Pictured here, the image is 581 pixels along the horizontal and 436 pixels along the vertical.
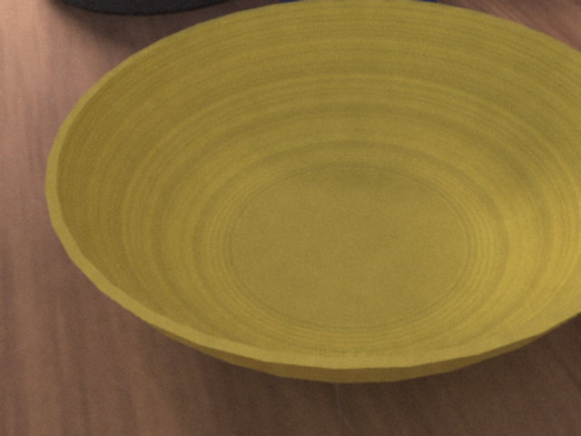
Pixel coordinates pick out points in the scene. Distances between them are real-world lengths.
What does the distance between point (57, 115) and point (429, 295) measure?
178 millimetres

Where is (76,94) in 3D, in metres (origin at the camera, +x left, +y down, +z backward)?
(0.091, -0.053, -0.340)

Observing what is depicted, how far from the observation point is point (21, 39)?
38.1 cm

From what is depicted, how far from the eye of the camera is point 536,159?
10.19 inches

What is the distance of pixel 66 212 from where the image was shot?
21.2cm

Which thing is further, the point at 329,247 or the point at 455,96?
the point at 455,96

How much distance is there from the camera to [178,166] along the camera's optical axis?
0.270 metres

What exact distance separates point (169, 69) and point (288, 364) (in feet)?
0.469

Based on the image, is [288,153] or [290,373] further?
[288,153]

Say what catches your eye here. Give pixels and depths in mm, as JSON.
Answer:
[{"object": "bowl", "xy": [332, 187], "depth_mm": 277}]

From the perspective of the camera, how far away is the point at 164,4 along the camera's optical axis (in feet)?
1.265

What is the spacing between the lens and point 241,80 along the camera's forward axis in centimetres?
29.0

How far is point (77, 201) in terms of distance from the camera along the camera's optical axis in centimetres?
22.4

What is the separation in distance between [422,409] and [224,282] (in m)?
0.071

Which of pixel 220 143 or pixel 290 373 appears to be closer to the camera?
pixel 290 373

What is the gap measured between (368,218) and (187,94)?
0.255ft

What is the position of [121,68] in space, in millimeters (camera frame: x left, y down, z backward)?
(56, -49, -263)

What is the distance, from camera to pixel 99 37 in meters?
0.378
